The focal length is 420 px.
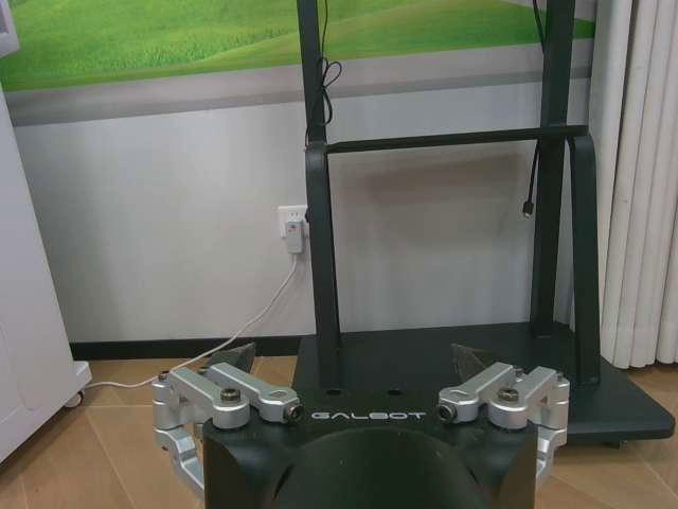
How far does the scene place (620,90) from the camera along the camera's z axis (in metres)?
0.842

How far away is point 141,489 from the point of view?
76.0cm

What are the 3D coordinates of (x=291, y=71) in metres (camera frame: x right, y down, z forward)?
(-0.100, -0.454, 1.004)

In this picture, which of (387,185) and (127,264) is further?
(127,264)

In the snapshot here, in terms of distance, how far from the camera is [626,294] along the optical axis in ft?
3.079

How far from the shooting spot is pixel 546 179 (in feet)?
3.033

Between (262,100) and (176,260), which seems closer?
(262,100)

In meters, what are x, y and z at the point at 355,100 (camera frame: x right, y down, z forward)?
(0.055, -0.388, 1.016)

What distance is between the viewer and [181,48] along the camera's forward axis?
39.54 inches

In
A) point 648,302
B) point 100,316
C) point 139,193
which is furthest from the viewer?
point 100,316

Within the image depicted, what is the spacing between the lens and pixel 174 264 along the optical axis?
1163 millimetres

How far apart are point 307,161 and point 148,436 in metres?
0.666

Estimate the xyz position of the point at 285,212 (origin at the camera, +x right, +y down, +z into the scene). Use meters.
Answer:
(-0.125, -0.120, 1.095)

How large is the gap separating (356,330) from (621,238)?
679mm

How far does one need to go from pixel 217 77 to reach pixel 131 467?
89.1 centimetres

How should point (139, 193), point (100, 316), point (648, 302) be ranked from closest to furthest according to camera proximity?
point (648, 302), point (139, 193), point (100, 316)

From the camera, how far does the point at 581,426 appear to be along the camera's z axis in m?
0.717

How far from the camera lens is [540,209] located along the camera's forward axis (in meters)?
0.946

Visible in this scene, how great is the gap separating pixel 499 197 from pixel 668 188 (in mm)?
344

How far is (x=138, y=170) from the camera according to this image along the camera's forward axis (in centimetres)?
109.4

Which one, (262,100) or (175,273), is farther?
(175,273)

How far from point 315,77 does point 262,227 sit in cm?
41.5

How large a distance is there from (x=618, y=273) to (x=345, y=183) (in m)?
0.668
